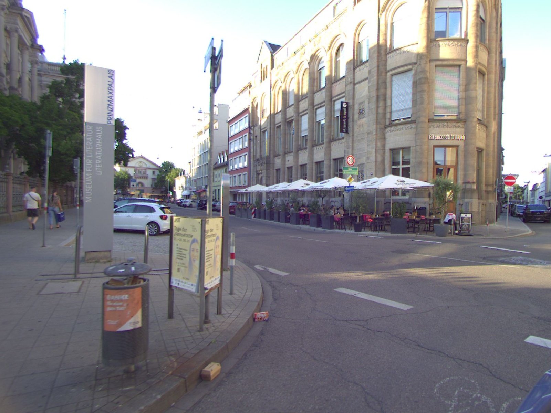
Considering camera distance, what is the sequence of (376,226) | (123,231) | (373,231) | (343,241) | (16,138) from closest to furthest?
1. (343,241)
2. (123,231)
3. (373,231)
4. (376,226)
5. (16,138)

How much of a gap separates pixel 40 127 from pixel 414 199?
89.1 ft

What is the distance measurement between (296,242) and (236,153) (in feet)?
158

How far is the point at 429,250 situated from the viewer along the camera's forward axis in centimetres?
1021

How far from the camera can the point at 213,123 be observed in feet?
13.6

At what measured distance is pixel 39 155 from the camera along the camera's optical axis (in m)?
26.1

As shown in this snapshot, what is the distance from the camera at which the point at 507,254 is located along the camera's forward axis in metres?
9.33

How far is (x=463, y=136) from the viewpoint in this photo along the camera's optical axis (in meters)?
23.5

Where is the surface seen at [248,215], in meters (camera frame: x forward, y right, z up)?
(31.60, -2.46, -0.77)

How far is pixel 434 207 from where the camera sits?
66.3 feet

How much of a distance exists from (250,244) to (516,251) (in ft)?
27.1

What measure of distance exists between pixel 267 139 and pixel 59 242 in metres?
37.2

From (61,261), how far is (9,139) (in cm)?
2407

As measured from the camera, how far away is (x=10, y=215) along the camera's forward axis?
55.6ft

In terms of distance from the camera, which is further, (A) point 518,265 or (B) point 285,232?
(B) point 285,232

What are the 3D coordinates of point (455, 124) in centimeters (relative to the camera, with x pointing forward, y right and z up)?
(2339, 1249, 550)

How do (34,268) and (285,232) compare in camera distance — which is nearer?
(34,268)

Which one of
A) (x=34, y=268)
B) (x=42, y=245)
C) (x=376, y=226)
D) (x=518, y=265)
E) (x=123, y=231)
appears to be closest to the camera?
(x=34, y=268)

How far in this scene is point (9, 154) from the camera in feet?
103

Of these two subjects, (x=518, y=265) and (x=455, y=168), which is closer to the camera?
(x=518, y=265)

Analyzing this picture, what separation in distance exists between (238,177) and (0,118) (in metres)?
37.3

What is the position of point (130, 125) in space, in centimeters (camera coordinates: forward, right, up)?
(2864, -1208, 646)

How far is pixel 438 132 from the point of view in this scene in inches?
926
